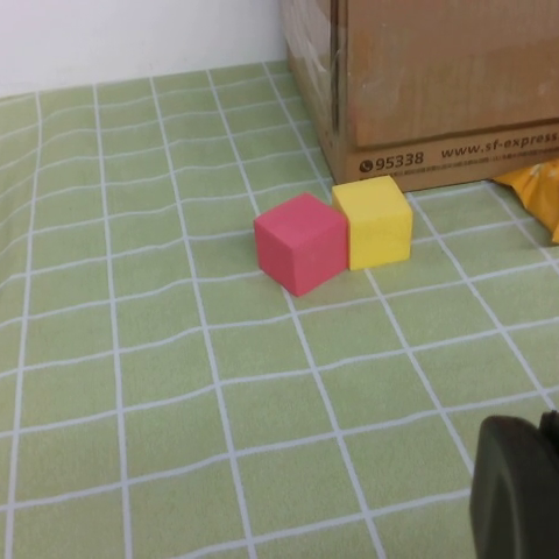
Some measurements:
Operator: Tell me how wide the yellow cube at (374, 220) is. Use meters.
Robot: 0.04m
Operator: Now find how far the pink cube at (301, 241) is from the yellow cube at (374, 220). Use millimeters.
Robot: 45mm
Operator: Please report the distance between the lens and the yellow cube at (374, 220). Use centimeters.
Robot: 39cm
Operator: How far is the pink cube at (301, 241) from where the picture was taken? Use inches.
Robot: 15in
